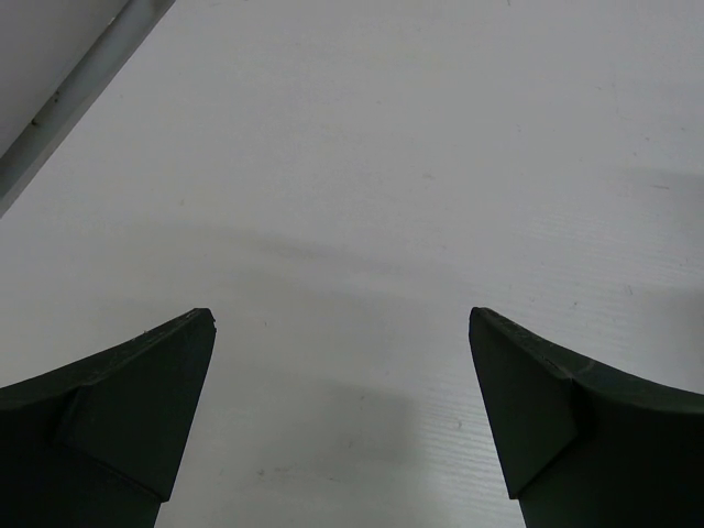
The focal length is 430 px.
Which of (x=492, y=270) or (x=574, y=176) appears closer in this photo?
(x=492, y=270)

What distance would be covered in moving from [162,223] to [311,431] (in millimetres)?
151

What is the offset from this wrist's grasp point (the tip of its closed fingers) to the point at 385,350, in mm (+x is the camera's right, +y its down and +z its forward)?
(21, 24, 67)

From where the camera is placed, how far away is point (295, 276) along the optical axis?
0.237 m

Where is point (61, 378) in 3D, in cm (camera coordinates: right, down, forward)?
(-6.0, 2.2, 8.6)

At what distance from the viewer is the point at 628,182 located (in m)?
0.275

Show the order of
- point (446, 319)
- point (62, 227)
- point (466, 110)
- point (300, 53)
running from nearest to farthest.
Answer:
point (446, 319) < point (62, 227) < point (466, 110) < point (300, 53)

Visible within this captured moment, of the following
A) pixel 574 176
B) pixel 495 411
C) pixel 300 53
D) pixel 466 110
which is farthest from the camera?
pixel 300 53

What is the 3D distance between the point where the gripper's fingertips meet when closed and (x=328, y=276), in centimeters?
8.9

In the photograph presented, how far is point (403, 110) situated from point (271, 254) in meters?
0.148

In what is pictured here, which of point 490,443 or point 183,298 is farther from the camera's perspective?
point 183,298

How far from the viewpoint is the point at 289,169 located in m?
0.279

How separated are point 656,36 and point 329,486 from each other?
16.85 inches

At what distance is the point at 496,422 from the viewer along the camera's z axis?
122 millimetres

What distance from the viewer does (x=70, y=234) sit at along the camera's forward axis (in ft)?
0.822

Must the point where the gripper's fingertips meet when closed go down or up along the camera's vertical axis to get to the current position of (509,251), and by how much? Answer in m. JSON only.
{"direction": "up", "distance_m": 0.027}

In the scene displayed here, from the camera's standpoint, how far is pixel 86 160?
11.08 inches

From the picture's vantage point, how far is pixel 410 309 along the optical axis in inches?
8.97

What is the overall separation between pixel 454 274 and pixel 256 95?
0.654 ft

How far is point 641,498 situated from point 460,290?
172mm

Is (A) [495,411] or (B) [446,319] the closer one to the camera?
(A) [495,411]

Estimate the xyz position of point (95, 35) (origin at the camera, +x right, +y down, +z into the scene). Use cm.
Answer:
(-27.4, -24.7, 44.8)

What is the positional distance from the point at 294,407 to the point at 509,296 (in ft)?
0.415

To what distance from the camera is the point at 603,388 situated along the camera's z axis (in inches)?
3.01

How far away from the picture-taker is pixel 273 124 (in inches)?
11.81

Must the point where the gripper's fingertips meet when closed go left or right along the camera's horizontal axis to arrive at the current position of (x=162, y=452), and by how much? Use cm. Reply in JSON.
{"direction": "left", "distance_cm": 4.4}

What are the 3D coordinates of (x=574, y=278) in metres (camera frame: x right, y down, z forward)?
(0.122, 0.005, 0.238)
